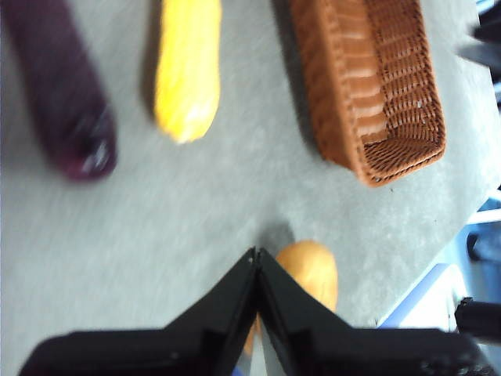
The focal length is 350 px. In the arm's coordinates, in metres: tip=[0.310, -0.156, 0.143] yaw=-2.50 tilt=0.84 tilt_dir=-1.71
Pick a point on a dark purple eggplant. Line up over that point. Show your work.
Dark purple eggplant: at (73, 123)
Going straight down, the gripper lands at: (131, 261)
Gap right in the image ≈ -0.048 m
Gap up in the image ≈ 0.075 m
Image right, in the arm's axes = (cos(yaw), sin(yaw)) = (cos(-2.50), sin(-2.50)) = (-0.801, -0.598)
Image up, in the arm's axes = (-sin(yaw), cos(yaw)) = (0.598, -0.801)
Move = gap right · image right + gap up · image up = -0.048 · (-0.801, -0.598) + 0.075 · (0.598, -0.801) = (0.083, -0.031) m
Target = tip + move = (0.310, -0.156) + (0.083, -0.031) = (0.393, -0.187) m
Length of the move = √(0.083² + (-0.031)²) = 0.089 m
Lined up before moving (within 0.02 m)? 0.089 ≥ 0.02, so no
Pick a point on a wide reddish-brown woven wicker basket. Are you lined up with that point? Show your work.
Wide reddish-brown woven wicker basket: at (378, 125)
Going straight down, the gripper lands at: (131, 261)
Gap right in the image ≈ 0.296 m
Gap up in the image ≈ 0.164 m
Image right, in the arm's axes = (cos(yaw), sin(yaw)) = (cos(-2.50), sin(-2.50)) = (-0.801, -0.598)
Image up, in the arm's axes = (-sin(yaw), cos(yaw)) = (0.598, -0.801)
Move = gap right · image right + gap up · image up = 0.296 · (-0.801, -0.598) + 0.164 · (0.598, -0.801) = (-0.139, -0.308) m
Target = tip + move = (0.310, -0.156) + (-0.139, -0.308) = (0.171, -0.464) m
Length of the move = √((-0.139)² + (-0.308)²) = 0.338 m
Lined up (within 0.02 m)? 0.338 ≥ 0.02, so no
